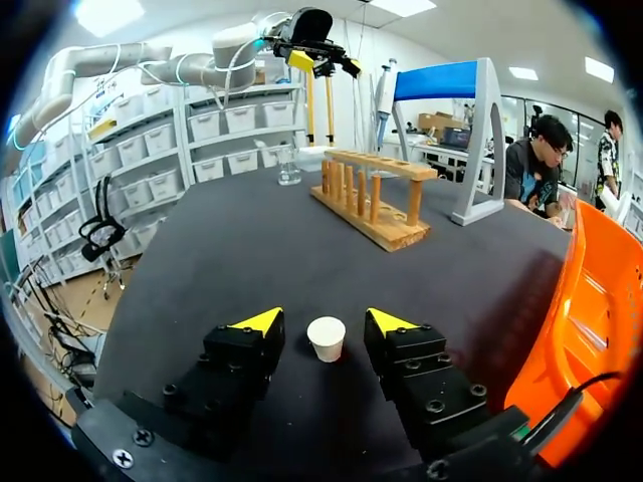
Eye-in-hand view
Nearer to camera: the surface at (x=346, y=356), or the surface at (x=444, y=152)?
A) the surface at (x=444, y=152) B) the surface at (x=346, y=356)
B)
Compute the norm of the vector from the surface at (x=319, y=228) to the surface at (x=424, y=197).
A) 83.2 cm B) 160.0 cm C) 22.5 cm D) 43.2 cm
C)
what is distance of the surface at (x=491, y=307) to the camera
A) 13.1 cm B) 19.5 cm
A)
